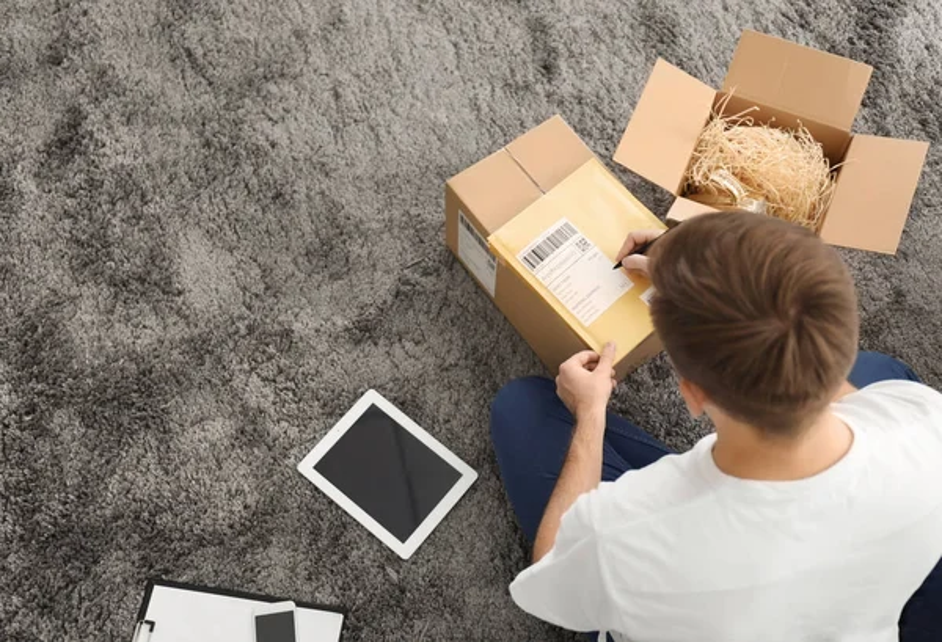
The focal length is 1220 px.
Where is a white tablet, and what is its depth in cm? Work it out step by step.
Pixel: (388, 473)
Edge pixels: (328, 432), (446, 514)
Span in the image = sqrt((446 - 328)**2 + (514 - 432)**2) = 144 px
Real span ~ 24.0 cm
Distance from the camera = focal length * real span / span in the image = 1220 * 24.0 / 144 = 203.3 cm
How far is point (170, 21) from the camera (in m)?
2.327
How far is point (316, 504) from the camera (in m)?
2.025
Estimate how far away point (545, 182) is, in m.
1.898
